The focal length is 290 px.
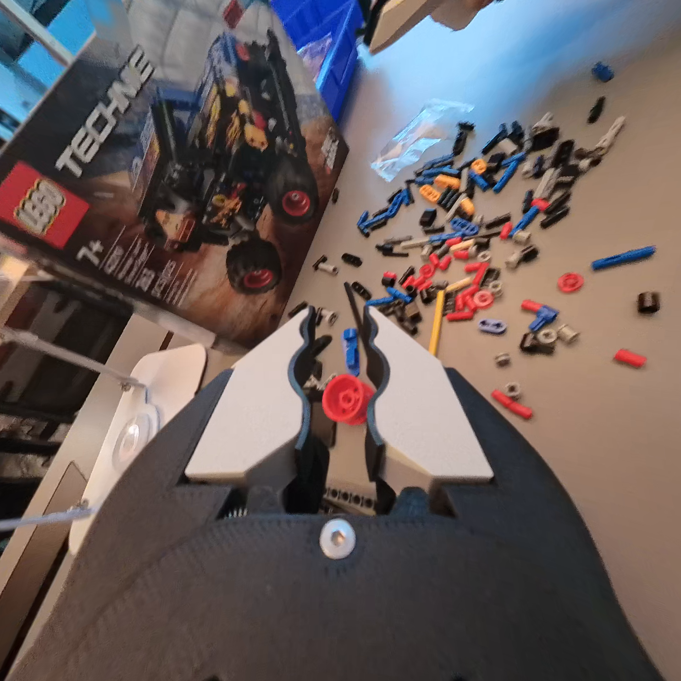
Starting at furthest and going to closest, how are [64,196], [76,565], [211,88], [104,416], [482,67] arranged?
[104,416] → [482,67] → [211,88] → [64,196] → [76,565]

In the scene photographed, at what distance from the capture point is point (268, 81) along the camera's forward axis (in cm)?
23.8

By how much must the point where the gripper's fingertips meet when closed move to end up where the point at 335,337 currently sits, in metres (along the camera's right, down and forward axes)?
(-0.004, 0.013, 0.084)

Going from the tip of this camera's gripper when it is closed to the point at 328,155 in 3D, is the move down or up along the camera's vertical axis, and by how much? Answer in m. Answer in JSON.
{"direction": "up", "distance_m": 0.183}

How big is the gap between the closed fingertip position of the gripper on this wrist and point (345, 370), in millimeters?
76

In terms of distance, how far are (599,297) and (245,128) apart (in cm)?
26.8

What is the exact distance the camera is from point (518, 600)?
0.043m

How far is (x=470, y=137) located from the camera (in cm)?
24.3

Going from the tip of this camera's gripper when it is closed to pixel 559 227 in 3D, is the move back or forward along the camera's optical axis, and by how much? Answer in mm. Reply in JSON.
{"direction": "forward", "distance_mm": 24}

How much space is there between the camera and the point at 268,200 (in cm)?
25.2

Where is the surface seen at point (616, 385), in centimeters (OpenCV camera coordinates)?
(13.0, 2.1, 13.4)

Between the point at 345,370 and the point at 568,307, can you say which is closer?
the point at 568,307

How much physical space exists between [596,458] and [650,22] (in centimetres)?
29.6

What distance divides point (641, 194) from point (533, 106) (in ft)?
0.387

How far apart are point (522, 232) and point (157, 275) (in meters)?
0.240

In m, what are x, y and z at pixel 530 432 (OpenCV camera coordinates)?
(0.096, 0.047, 0.145)

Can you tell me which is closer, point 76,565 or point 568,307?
point 76,565

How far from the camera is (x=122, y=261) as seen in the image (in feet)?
0.579

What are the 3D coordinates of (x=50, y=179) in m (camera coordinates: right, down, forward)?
(-0.151, -0.084, 0.148)

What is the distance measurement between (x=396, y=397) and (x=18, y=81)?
807.0 cm

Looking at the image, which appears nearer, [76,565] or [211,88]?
[76,565]

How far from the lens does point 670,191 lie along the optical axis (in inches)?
6.00

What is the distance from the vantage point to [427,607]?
0.137 feet

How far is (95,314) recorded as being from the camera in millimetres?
1112

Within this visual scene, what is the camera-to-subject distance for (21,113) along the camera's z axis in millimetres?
4830

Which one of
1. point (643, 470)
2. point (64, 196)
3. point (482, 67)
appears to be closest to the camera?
point (643, 470)

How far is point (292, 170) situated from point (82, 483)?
1.476ft
